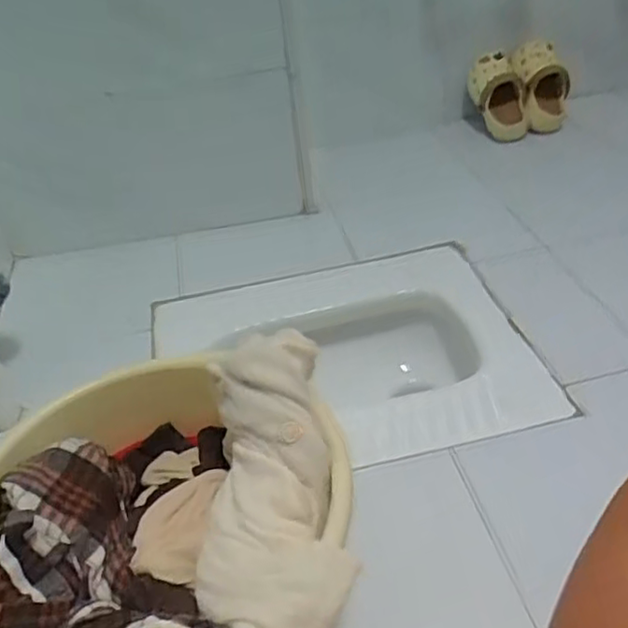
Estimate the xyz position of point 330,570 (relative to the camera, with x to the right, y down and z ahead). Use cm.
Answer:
(1.2, 18.3, 45.8)

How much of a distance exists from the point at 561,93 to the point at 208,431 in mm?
1144

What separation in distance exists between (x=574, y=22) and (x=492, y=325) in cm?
77.4

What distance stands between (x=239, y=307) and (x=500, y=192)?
64.9 centimetres

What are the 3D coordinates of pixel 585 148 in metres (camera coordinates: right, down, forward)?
(0.612, -0.374, 1.446)

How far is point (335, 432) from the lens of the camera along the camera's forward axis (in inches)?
22.17

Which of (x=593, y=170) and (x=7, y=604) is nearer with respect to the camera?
(x=7, y=604)

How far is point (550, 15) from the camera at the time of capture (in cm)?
138.0

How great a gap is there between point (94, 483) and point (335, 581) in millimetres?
238

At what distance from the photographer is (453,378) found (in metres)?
1.02

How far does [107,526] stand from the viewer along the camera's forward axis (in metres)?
0.54

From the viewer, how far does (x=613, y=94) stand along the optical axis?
1.44 metres

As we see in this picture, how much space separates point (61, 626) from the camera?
470 mm

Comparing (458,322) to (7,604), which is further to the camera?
(458,322)

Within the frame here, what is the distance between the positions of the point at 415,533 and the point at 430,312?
0.43 meters

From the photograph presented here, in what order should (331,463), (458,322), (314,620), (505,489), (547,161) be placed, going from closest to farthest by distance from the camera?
(314,620), (331,463), (505,489), (458,322), (547,161)

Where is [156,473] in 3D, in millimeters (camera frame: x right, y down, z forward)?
(-158, 160, 645)

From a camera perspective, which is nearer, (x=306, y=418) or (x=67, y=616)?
(x=67, y=616)

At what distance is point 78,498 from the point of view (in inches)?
21.23

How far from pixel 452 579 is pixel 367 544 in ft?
0.33

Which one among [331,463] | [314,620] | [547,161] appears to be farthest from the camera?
[547,161]

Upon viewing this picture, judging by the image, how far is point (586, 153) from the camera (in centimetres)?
144.9

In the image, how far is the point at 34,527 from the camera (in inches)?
20.11
